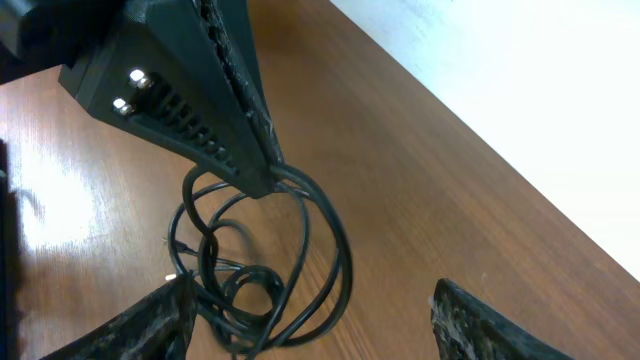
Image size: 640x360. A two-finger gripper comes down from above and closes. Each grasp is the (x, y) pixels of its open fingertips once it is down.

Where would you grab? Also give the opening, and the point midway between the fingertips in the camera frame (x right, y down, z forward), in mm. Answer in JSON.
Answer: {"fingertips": [[289, 260], [311, 266]], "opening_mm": 30, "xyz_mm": [-23, 114, 434]}

